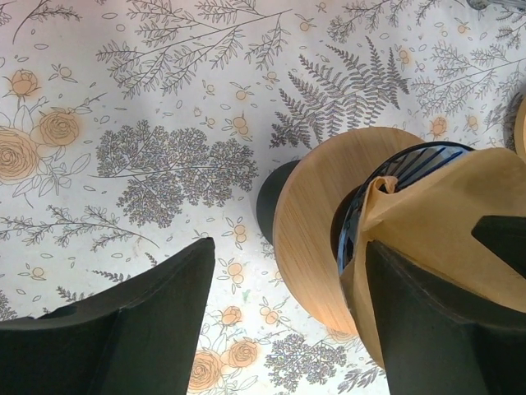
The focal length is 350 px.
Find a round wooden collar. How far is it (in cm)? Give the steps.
Position in the image: (341, 162)
Edges: (303, 307), (365, 128)
Size in pixels = √((365 − 303)² + (307 − 128)²) = 189 px
Real size ≈ 10.3 cm
Depth = focal length × real size / size in pixels = 350 × 10.3 / 189 = 19.1 cm
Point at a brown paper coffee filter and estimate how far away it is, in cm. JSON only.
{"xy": [421, 218], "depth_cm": 13.1}
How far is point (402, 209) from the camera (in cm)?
12.3
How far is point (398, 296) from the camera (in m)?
0.10
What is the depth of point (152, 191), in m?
0.30
